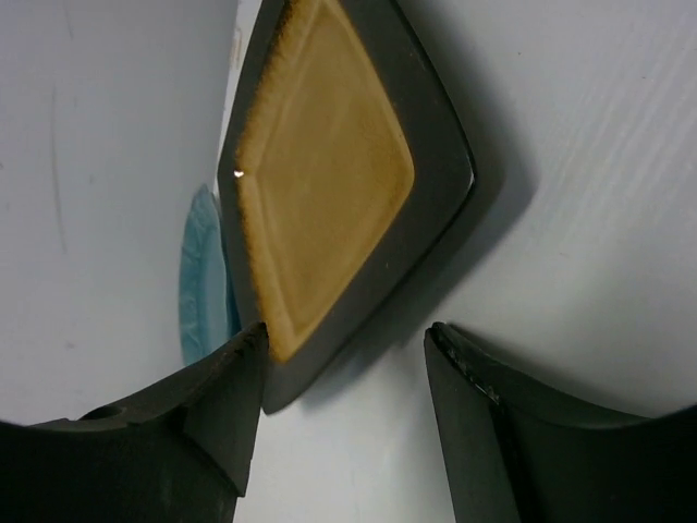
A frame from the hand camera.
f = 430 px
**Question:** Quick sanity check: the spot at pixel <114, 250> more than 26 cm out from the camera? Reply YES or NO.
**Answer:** YES

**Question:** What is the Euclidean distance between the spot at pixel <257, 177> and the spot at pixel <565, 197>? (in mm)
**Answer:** 228 mm

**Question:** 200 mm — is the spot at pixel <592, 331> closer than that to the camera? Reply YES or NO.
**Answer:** YES

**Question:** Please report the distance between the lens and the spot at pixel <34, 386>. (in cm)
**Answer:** 53.8 cm

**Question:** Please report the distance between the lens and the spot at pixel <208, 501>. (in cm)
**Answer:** 8.5 cm

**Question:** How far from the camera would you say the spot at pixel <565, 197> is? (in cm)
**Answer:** 11.0 cm

